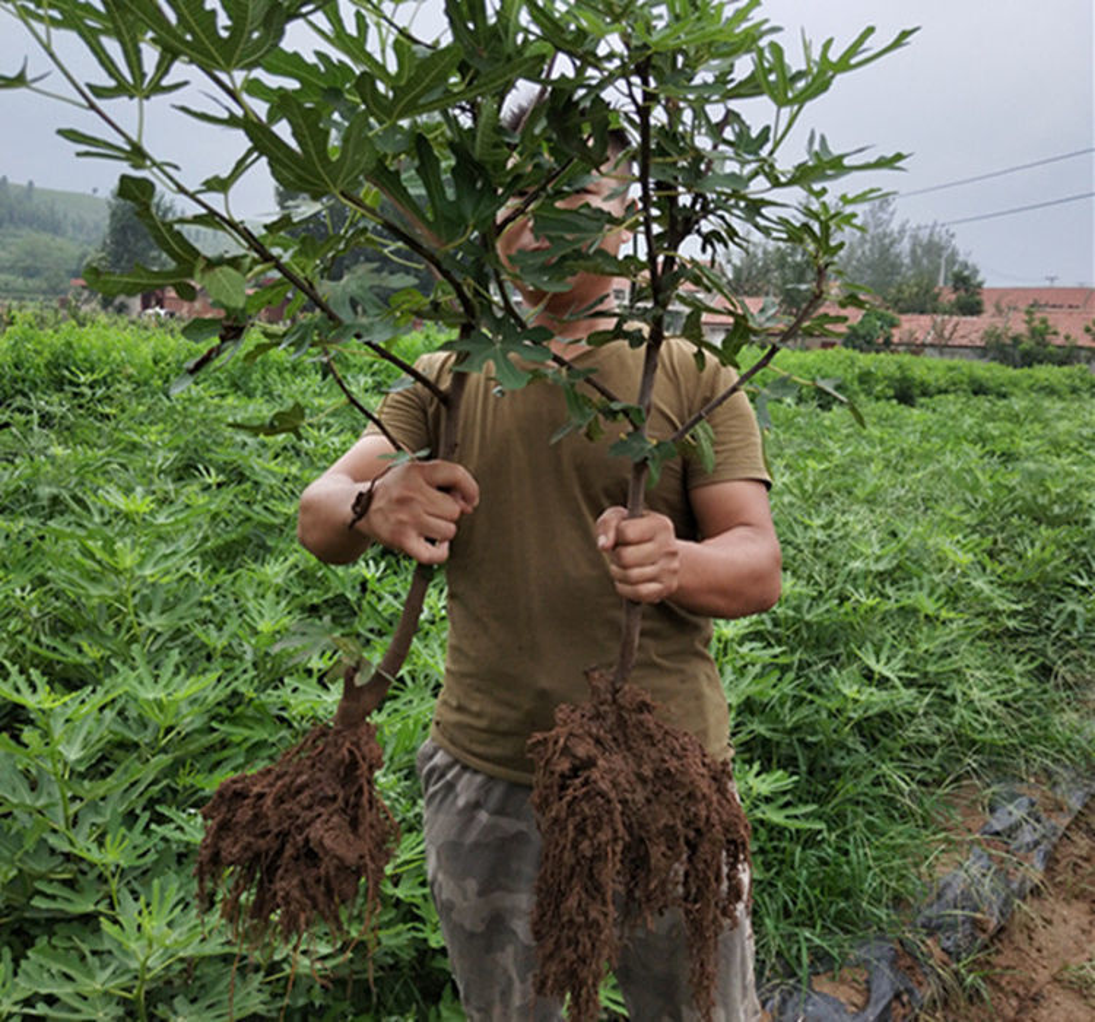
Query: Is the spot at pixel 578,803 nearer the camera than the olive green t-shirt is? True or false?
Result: True
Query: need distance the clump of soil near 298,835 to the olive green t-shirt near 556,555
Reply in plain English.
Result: The olive green t-shirt near 556,555 lies at a distance from the clump of soil near 298,835 of about 0.50 m.
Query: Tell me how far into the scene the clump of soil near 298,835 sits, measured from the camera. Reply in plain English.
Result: The distance between the lens and the clump of soil near 298,835 is 1.39 m.
